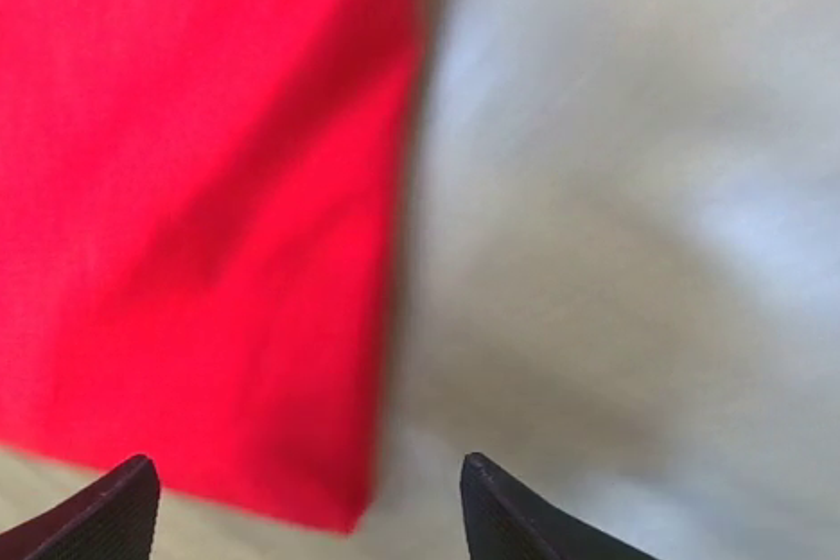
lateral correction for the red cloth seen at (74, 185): Left.
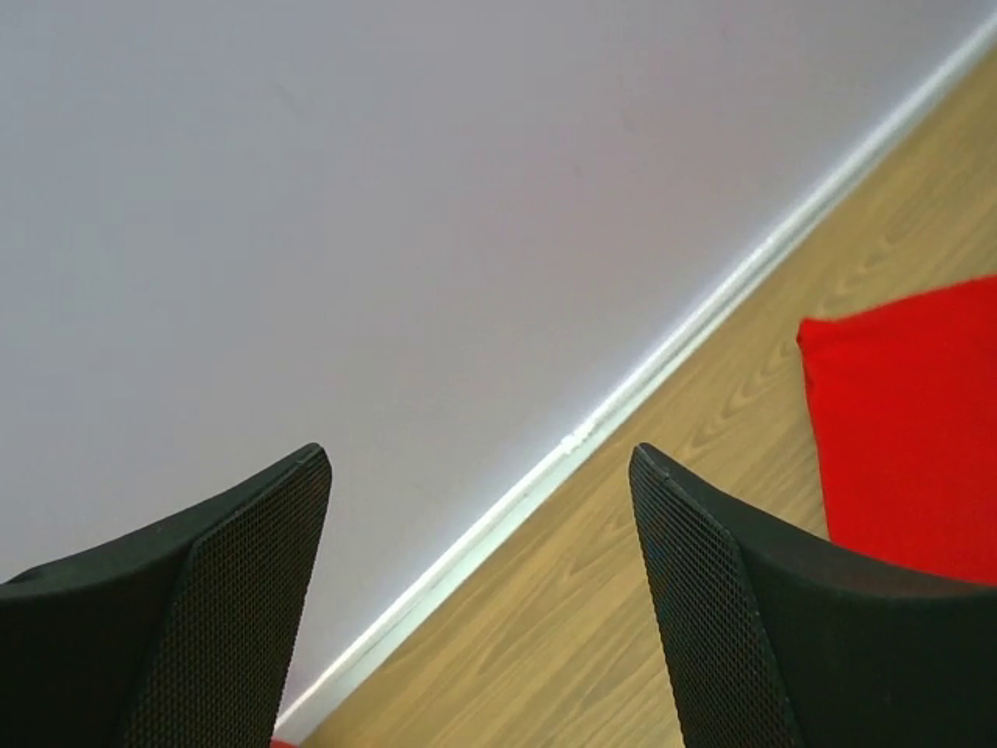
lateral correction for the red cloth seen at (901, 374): Right.
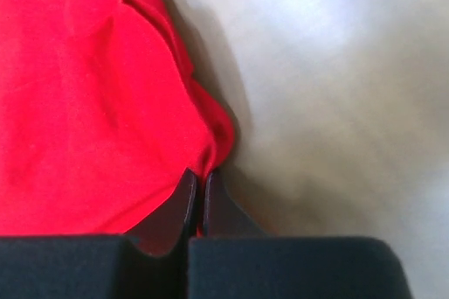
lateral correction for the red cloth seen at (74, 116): Left.
